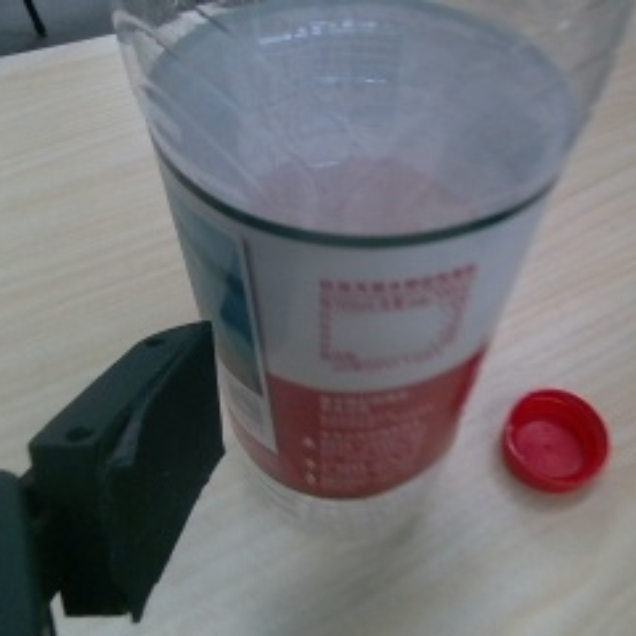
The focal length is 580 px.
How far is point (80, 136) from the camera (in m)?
0.273
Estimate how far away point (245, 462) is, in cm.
18.2
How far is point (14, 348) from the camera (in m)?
0.202
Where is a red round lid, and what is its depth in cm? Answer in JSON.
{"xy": [552, 441], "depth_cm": 19.0}
